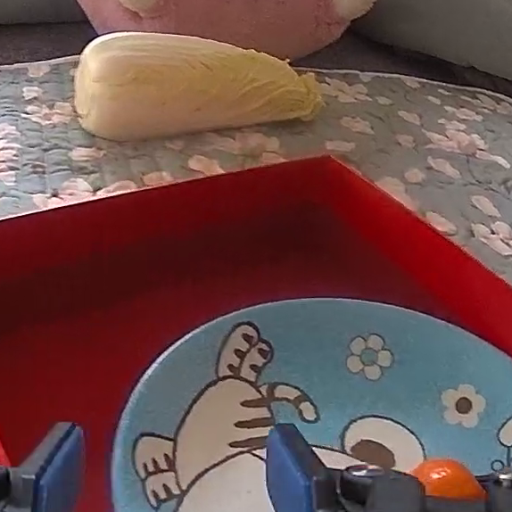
**Question:** If an outpainting tool extended the scene outward past the napa cabbage seen at (194, 99), away from the held tangerine seen at (448, 478), which border would grow, right or left?
**Answer:** left

**Question:** If the items were listed from top to bottom as they appear in the image, would the napa cabbage seen at (194, 99) come after the held tangerine seen at (448, 478)?
**Answer:** no

**Question:** Of the statements the held tangerine seen at (448, 478) is nearer or the napa cabbage seen at (194, 99) is nearer, regarding closeness to the lens, which one holds?
**Answer:** the held tangerine is nearer

**Question:** If someone wrongly assumed the held tangerine seen at (448, 478) and the napa cabbage seen at (194, 99) were equally far from the camera, would they underestimate or overestimate how big the held tangerine seen at (448, 478) is compared with the napa cabbage seen at (194, 99)?
**Answer:** overestimate

**Question:** Tap the napa cabbage seen at (194, 99) on its side nearest the held tangerine seen at (448, 478). Does it scoot left or right as the camera sees it?
**Answer:** left

